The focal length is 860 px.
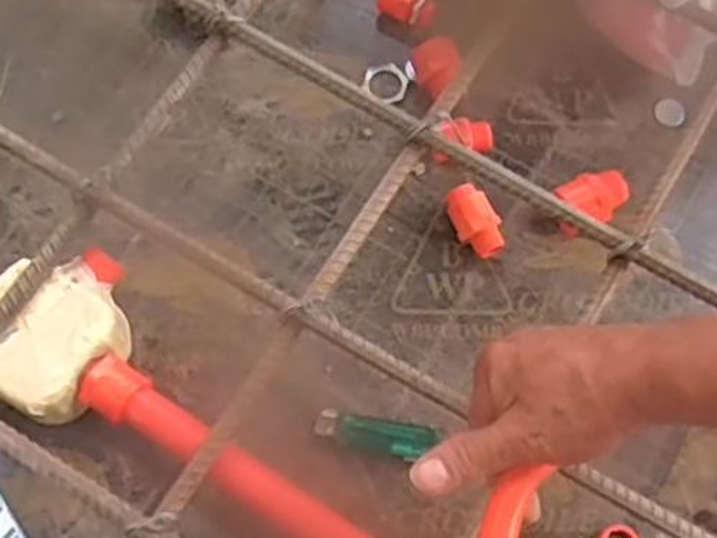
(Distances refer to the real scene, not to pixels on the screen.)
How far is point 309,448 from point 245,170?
0.660 ft

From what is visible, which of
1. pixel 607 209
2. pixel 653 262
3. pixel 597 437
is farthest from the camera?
pixel 607 209

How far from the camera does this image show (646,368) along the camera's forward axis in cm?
38.1

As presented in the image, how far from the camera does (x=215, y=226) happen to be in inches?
23.77

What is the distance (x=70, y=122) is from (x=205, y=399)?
0.742ft

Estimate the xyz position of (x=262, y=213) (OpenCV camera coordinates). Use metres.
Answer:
(-0.067, -0.039, 0.609)

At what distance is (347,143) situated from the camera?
0.623 meters

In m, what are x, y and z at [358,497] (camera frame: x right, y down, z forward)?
(0.000, 0.145, 0.550)

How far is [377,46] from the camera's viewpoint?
0.652 meters

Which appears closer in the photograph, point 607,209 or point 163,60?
point 607,209

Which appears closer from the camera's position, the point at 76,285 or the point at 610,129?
the point at 76,285

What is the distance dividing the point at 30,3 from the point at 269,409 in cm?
35.7

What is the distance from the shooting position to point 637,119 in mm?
625

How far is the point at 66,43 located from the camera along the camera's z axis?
25.08 inches

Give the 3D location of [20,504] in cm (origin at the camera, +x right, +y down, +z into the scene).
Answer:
(-21.1, 14.7, 54.9)

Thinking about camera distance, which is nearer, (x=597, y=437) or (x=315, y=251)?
(x=597, y=437)

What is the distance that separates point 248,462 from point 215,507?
0.161ft

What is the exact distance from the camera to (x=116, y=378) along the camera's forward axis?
0.539m

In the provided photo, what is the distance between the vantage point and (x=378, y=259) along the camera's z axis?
59.8cm

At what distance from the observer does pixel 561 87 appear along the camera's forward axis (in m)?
0.632

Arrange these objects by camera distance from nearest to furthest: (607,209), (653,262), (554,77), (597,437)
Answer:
(597,437) → (653,262) → (607,209) → (554,77)

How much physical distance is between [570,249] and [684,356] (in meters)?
0.231

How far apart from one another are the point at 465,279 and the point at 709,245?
0.178 meters
